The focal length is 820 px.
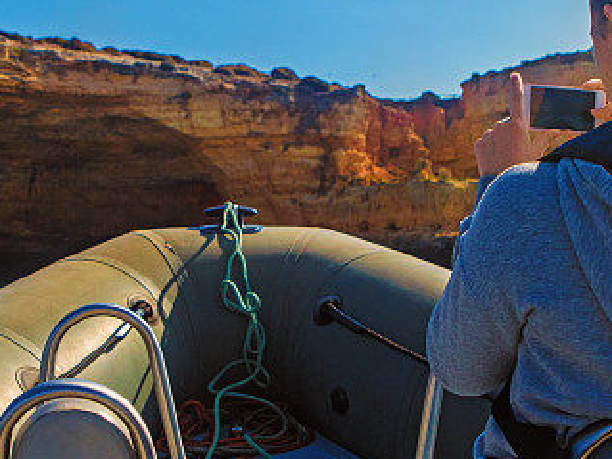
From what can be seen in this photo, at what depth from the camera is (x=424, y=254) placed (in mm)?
26022

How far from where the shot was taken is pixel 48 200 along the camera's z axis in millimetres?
26239

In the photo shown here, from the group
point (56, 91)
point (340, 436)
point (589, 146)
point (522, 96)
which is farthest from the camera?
point (56, 91)

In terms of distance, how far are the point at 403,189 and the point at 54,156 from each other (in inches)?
433

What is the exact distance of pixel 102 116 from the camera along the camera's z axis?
2398 cm

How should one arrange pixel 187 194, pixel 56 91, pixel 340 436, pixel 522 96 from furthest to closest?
pixel 187 194
pixel 56 91
pixel 340 436
pixel 522 96

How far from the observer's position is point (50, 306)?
2.96 metres

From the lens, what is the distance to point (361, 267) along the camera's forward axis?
130 inches

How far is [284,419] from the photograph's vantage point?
337cm

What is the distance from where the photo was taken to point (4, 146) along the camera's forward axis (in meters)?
24.3

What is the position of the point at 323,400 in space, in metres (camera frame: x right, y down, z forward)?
(0.07, 0.66, 3.23)

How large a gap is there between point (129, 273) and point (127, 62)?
2345 centimetres

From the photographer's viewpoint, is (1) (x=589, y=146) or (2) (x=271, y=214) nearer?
(1) (x=589, y=146)

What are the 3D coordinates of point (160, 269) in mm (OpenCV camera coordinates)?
(-607, 167, 3464)

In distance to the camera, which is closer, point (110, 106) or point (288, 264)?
point (288, 264)

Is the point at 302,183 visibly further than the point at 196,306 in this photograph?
Yes

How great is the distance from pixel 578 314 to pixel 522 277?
68mm

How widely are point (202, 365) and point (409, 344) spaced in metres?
0.98

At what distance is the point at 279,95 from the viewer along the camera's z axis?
85.9ft

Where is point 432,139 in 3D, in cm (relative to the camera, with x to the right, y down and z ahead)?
(514, -366, 3323)

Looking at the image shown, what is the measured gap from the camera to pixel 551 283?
87cm

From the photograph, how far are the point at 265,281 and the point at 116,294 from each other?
2.15ft

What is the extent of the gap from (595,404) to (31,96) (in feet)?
77.2
